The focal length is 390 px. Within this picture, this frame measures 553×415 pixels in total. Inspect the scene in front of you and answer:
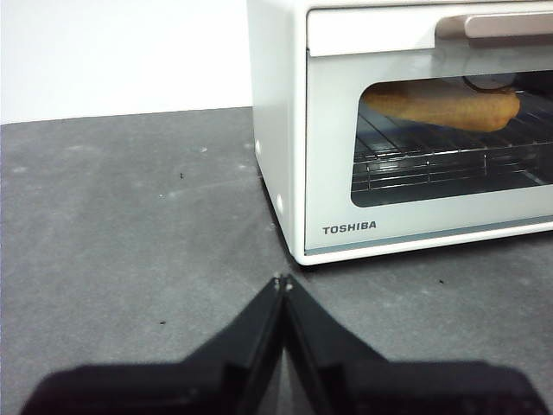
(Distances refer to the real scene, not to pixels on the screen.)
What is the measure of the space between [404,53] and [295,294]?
0.175 metres

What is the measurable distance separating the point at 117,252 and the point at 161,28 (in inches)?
17.07

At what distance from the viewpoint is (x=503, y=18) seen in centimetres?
20.0

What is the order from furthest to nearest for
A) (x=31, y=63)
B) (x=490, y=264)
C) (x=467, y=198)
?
(x=31, y=63), (x=490, y=264), (x=467, y=198)

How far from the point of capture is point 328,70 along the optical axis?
0.224 metres

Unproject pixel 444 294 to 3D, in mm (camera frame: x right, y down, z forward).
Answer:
(124, 66, 303)

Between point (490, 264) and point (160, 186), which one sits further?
point (160, 186)

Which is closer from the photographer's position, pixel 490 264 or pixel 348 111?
pixel 348 111

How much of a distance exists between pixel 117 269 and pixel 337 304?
188mm

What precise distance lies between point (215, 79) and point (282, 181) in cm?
45.9

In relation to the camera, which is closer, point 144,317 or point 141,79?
point 144,317

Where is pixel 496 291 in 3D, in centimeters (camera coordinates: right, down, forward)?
(16.4, 6.5, 30.4)

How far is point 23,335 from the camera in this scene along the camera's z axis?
0.906ft

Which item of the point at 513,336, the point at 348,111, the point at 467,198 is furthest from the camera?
the point at 467,198

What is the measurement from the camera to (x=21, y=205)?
432 mm

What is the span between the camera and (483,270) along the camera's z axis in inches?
12.81

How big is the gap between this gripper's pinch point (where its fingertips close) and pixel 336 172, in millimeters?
151

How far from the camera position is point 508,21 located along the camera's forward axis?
0.200 metres

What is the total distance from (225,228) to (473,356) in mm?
234

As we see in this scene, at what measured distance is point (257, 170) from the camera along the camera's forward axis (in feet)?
1.629

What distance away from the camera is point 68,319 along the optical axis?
28.9cm

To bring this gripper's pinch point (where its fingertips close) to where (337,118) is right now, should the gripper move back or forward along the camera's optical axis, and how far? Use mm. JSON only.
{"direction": "forward", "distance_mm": 117}

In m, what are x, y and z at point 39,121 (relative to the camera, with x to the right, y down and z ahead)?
(-0.417, -0.148, 0.675)

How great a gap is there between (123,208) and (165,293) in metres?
0.152

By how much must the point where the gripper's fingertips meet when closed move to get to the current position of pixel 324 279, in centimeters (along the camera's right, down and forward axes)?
(3.3, 2.9, 19.6)

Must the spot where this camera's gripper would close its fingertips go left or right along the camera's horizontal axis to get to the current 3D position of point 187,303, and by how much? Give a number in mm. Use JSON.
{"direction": "left", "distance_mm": 74}

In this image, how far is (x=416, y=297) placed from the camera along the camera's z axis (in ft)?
0.983
